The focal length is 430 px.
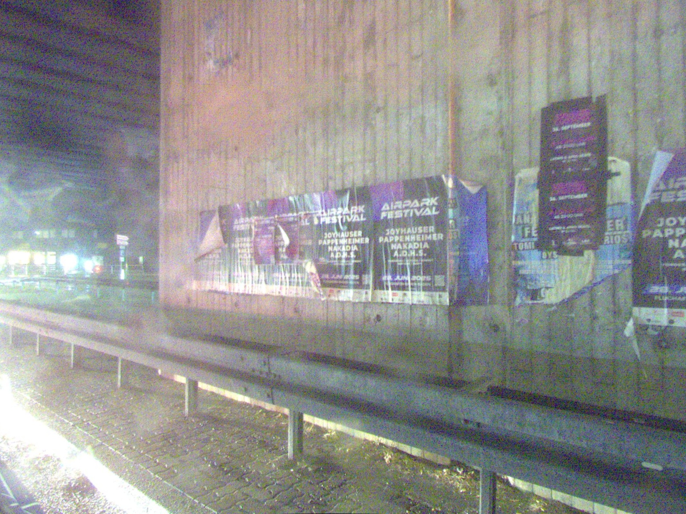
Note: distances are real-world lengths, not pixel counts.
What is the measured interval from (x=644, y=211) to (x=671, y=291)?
39 cm

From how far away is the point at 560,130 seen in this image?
2.37m

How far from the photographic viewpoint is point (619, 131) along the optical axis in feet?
7.19

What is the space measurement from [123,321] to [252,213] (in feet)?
24.8

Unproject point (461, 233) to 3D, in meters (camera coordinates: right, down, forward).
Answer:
(0.77, -0.15, 2.77)

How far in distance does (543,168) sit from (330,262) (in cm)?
164

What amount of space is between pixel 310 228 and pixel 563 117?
6.45 ft

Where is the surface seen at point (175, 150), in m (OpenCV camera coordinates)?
(-1.89, -1.17, 4.79)

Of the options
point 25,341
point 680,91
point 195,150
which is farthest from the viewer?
point 25,341

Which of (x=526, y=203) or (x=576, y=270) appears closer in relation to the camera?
(x=576, y=270)

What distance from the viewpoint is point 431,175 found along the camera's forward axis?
285 centimetres

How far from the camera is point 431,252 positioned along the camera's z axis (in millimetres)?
2844

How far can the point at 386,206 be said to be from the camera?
10.0ft

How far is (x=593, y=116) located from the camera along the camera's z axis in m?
2.28

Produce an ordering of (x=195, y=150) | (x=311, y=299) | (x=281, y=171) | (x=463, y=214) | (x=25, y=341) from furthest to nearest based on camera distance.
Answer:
(x=25, y=341) > (x=195, y=150) > (x=281, y=171) > (x=311, y=299) > (x=463, y=214)

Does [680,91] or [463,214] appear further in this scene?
[463,214]

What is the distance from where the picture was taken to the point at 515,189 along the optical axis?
8.44 ft

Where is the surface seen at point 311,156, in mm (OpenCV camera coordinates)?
(-259, -806, 3519)

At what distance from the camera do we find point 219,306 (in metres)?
4.21

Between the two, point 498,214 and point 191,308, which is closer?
point 498,214

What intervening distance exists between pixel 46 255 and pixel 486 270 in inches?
2467

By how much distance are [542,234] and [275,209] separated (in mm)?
2225

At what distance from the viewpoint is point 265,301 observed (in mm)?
3796
